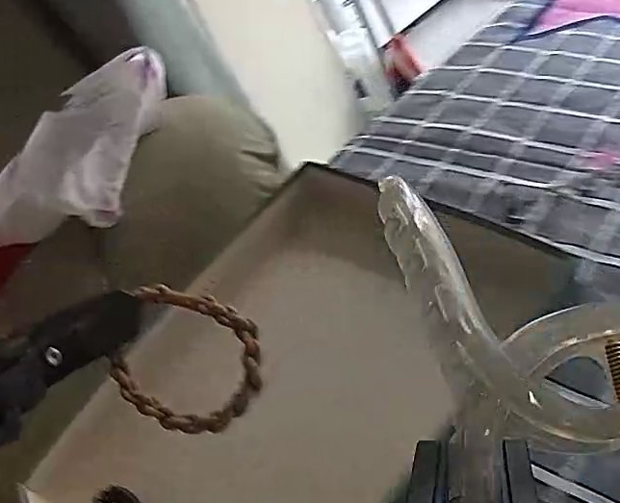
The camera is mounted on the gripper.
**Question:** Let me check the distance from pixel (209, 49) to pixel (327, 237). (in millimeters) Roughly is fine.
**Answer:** 739 mm

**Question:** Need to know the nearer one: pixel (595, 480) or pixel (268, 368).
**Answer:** Pixel (595, 480)

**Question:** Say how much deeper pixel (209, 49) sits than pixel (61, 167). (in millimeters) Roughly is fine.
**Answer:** 296 mm

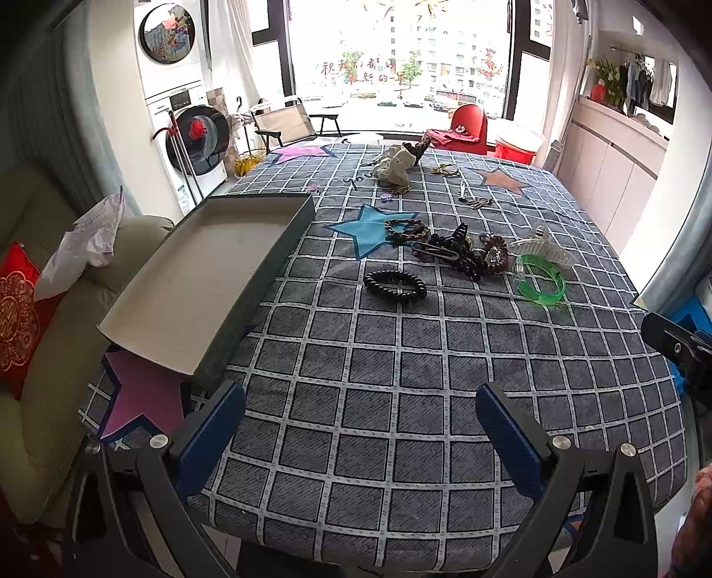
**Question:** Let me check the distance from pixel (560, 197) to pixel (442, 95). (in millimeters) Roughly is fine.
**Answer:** 1813 mm

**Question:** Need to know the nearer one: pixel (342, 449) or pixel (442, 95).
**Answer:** Pixel (342, 449)

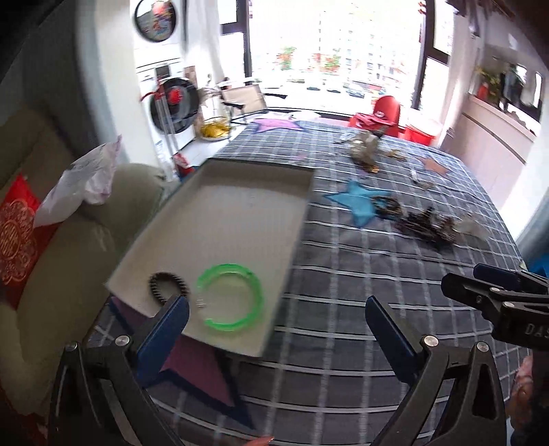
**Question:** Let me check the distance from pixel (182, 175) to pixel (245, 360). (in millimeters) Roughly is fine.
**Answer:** 1348 mm

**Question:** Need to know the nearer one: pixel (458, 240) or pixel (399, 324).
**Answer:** Pixel (399, 324)

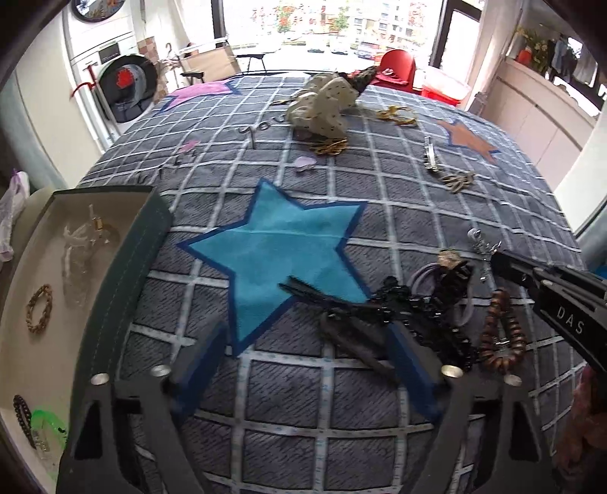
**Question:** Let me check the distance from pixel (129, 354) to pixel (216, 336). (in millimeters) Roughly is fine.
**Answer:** 80 mm

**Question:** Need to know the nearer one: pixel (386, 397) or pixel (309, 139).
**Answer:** Pixel (386, 397)

